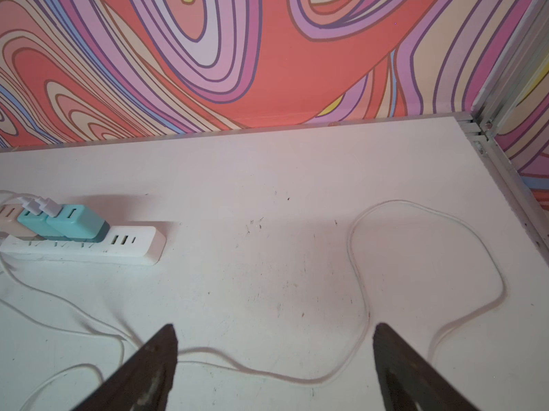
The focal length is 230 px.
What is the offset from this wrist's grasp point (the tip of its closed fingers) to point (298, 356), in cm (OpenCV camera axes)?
(2.1, 8.3, 12.3)

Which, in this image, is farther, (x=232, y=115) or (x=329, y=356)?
(x=232, y=115)

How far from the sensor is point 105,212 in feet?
1.182

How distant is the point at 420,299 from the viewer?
230 millimetres

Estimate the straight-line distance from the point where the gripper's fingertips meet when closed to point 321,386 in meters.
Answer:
0.152

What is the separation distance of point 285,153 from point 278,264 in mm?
178

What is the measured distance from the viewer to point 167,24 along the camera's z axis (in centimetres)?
34.2

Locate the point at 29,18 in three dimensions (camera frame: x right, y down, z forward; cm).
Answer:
(-37.2, -26.6, 35.4)

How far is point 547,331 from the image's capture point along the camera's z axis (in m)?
0.201

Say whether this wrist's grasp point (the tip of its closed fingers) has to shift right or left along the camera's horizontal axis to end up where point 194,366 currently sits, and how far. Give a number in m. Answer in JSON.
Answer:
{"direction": "left", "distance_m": 0.080}

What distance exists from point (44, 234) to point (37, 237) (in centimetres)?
2.6

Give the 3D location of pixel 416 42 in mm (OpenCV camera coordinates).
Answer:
(205, -218, 327)

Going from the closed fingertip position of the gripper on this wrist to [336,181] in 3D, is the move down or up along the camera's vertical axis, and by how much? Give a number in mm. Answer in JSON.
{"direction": "up", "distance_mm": 84}

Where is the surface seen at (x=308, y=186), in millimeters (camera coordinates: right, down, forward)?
(50, -25, 331)

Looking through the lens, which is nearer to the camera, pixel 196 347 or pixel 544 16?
pixel 196 347

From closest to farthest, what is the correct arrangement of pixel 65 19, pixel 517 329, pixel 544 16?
pixel 517 329, pixel 544 16, pixel 65 19

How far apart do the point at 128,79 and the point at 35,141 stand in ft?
1.027

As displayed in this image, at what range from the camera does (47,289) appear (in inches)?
11.75

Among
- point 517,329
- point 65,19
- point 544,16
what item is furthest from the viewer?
point 65,19

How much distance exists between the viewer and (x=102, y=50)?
0.379 metres

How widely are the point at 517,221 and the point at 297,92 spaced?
1.119 feet

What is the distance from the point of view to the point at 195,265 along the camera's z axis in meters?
0.287

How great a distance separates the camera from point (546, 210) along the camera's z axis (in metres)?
0.284

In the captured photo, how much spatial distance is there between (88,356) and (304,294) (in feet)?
0.774

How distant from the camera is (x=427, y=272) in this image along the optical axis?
24.3 cm

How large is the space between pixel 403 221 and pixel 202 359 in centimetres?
26.5
